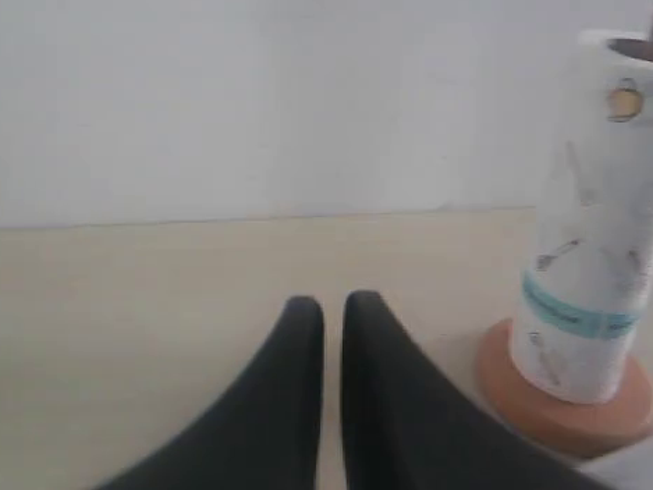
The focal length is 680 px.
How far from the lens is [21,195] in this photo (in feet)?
1.992

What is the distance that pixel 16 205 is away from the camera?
61.1cm

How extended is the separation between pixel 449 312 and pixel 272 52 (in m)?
0.270

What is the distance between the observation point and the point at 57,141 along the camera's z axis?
586 millimetres

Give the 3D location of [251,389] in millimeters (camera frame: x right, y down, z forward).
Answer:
(-9, 18, 88)

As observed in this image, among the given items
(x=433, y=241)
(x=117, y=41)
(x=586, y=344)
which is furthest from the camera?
(x=433, y=241)

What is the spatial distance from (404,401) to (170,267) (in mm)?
536

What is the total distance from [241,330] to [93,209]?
199mm

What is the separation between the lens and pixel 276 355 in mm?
100

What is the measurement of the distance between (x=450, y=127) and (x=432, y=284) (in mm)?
164

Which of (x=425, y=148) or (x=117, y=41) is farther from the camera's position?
(x=425, y=148)

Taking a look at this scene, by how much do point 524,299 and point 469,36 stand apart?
27.1cm

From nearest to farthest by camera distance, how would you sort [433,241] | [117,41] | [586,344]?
[586,344], [117,41], [433,241]

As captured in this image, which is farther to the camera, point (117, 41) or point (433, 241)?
point (433, 241)

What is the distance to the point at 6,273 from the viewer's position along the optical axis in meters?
0.573

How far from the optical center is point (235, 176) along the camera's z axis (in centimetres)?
64.7

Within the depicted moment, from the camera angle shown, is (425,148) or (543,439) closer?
(543,439)

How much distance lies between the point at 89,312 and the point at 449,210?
37.6cm

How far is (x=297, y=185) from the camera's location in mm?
670

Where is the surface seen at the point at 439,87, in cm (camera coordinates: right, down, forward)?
(10.7, -15.0, 64.2)

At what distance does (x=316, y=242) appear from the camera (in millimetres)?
655

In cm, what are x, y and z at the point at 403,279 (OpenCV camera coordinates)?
(6.9, 3.0, 61.9)

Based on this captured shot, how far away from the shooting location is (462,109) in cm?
66.2
